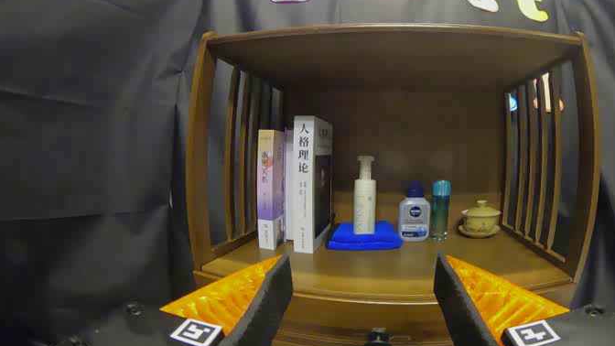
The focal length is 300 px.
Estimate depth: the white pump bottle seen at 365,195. 61.7cm
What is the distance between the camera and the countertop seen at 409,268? 45.7cm
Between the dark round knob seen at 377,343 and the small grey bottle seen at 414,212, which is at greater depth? the small grey bottle
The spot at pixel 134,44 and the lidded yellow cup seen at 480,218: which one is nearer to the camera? the lidded yellow cup seen at 480,218
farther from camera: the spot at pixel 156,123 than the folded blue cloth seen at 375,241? yes
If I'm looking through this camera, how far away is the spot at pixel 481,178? 66.7cm
